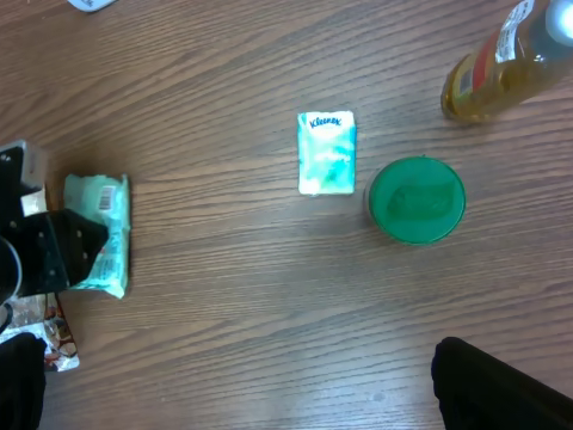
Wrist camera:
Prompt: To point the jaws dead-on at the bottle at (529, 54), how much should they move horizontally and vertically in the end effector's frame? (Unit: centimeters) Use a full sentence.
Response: Aligning the claw with the bottle at (529, 54) in gripper coordinates takes 15.6 cm right and 6.3 cm up.

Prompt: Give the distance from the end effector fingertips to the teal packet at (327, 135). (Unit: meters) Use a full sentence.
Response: The gap from the gripper tips to the teal packet at (327, 135) is around 0.284 m.

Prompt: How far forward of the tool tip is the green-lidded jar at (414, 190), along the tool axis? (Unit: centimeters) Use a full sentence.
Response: Along the tool axis, the green-lidded jar at (414, 190) sits beyond the tool tip by 19.4 cm.

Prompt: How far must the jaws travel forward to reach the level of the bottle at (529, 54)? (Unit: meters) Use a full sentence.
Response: Projected onto the approach axis, the distance from the fingertips to the bottle at (529, 54) comes to 0.161 m.

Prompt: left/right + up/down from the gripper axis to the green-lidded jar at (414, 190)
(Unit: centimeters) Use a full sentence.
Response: The sideways and vertical offset from the gripper's axis to the green-lidded jar at (414, 190) is 12.0 cm right and 3.1 cm down.

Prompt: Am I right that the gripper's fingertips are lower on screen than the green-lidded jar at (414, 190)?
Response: Yes.

